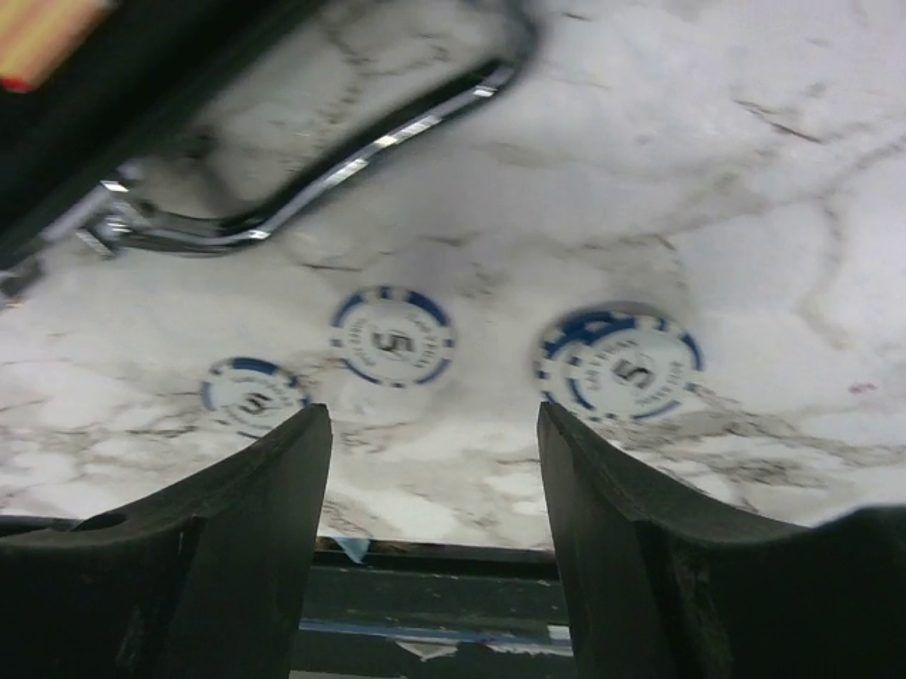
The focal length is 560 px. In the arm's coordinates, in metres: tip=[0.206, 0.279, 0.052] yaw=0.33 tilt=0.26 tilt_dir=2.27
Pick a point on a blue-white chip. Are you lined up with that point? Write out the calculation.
Blue-white chip: at (394, 338)
Where the gripper would land: (448, 332)
Gap right in the picture ≈ -0.019 m
Gap up in the picture ≈ -0.003 m
Picture right, in the arm's axes = (cos(yaw), sin(yaw)) = (cos(0.33), sin(0.33)) = (0.946, 0.324)
Picture up, in the arm's axes = (-sin(yaw), cos(yaw)) = (-0.324, 0.946)
Move = gap right * picture right + gap up * picture up = -0.019 * (0.946, 0.324) + (-0.003) * (-0.324, 0.946) = (-0.017, -0.009) m
Goal = tip + move = (0.206, 0.279) + (-0.017, -0.009) = (0.189, 0.270) m
Distance to move = sqrt((-0.017)^2 + (-0.009)^2) = 0.019 m
Lined up (within 0.02 m)? 0.019 < 0.02, so yes
